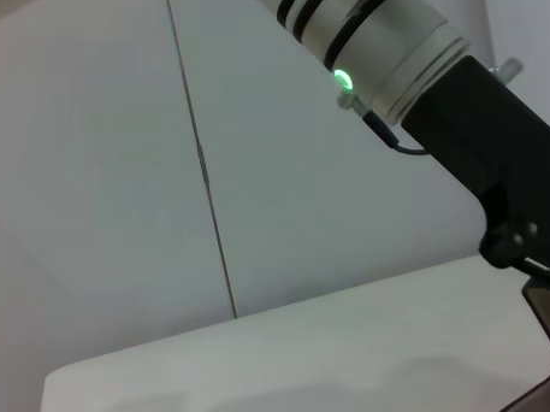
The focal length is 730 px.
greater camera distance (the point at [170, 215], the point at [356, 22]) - the point at [170, 215]
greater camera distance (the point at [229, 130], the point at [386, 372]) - the point at [229, 130]
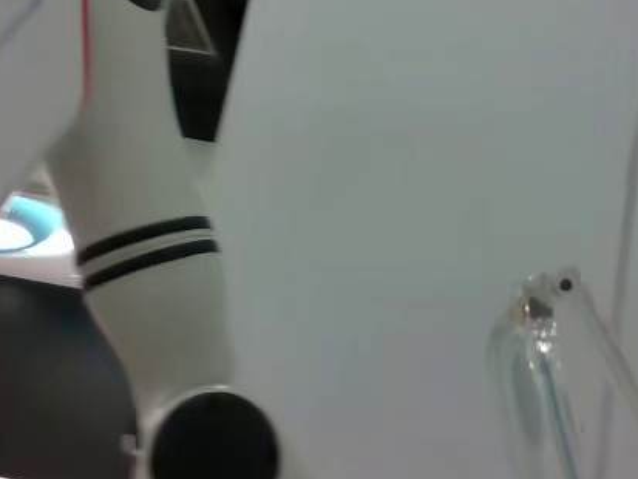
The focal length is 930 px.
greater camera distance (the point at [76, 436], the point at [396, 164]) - the point at [76, 436]
